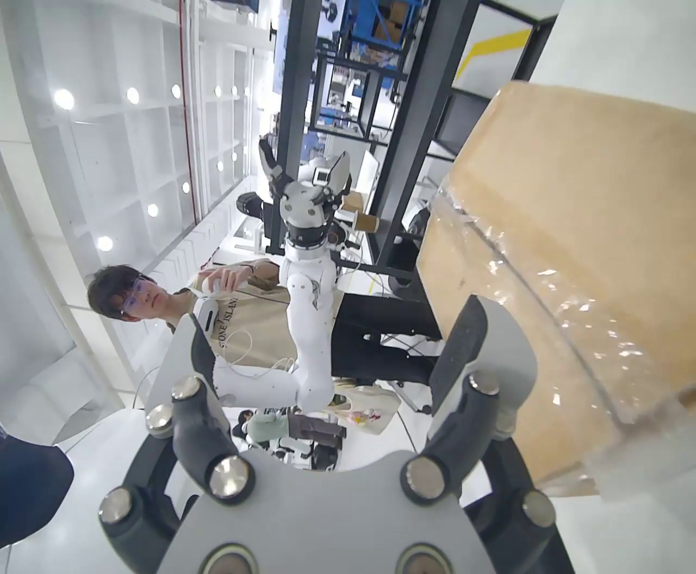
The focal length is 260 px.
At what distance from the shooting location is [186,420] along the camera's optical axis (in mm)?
70

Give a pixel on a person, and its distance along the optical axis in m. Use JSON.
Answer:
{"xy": [244, 321], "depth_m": 0.928}

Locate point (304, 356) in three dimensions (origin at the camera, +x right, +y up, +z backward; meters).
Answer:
(-0.081, -0.158, -0.586)

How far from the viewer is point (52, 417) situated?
3.21 meters

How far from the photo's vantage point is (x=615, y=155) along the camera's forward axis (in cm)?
14.3

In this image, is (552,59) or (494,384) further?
(552,59)

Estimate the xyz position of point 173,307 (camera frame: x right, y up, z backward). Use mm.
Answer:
(-601, -76, -941)

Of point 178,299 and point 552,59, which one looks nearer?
point 552,59

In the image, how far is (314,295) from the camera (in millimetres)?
508

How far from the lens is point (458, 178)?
323 millimetres

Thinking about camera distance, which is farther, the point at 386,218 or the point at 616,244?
the point at 386,218

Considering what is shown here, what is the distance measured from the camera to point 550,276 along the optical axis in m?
0.18

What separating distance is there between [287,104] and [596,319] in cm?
69.5

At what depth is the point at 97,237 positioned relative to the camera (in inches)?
146.77

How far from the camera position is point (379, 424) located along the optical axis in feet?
4.64

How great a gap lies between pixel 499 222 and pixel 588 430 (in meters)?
0.18

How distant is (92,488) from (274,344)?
0.63 meters

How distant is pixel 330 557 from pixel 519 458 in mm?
58

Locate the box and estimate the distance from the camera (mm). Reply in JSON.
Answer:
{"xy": [571, 261], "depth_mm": 166}
